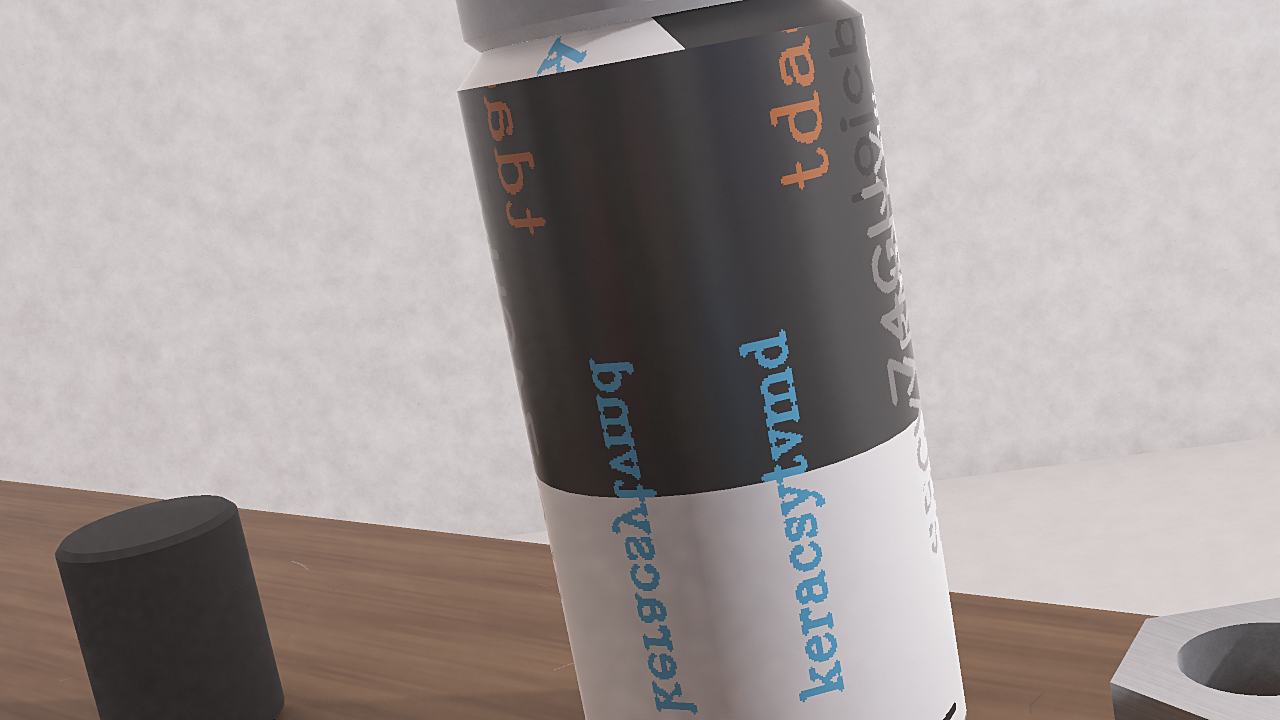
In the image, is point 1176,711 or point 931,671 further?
point 931,671

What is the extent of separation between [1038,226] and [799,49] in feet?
9.85

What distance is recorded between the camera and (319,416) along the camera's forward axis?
11.197 feet

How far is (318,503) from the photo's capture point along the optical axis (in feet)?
11.36

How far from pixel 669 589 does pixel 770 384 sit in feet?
0.11

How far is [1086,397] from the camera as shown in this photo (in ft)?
10.34

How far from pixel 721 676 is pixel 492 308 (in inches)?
122.12

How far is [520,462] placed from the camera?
132.61 inches

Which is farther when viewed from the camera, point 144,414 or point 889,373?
point 144,414

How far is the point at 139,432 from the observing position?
3487mm

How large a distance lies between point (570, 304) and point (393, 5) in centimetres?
309.9

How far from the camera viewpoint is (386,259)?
3304mm

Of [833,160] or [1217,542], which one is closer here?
[833,160]

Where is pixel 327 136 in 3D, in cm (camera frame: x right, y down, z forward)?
(-68.5, -49.0, 325.9)

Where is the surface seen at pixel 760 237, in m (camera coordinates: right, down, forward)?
(0.016, -0.017, 0.203)

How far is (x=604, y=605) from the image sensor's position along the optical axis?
22.3 centimetres

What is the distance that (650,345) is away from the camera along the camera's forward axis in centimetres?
20.6
